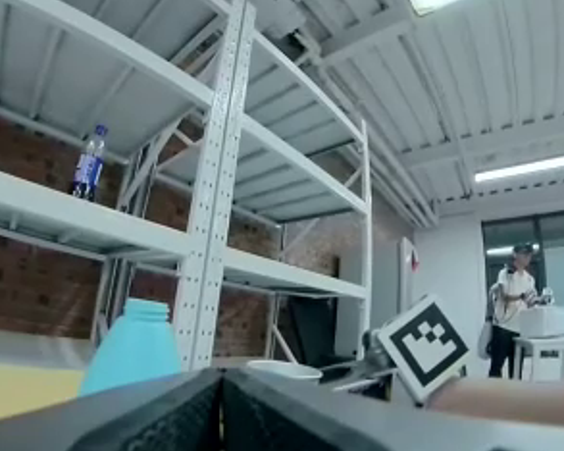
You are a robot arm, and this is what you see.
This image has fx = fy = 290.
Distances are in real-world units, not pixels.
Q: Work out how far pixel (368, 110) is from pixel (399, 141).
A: Approximately 0.71 m
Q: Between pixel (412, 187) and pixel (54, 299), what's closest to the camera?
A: Pixel (54, 299)
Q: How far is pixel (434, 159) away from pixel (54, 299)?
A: Approximately 3.73 m
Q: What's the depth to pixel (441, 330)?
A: Approximately 0.23 m
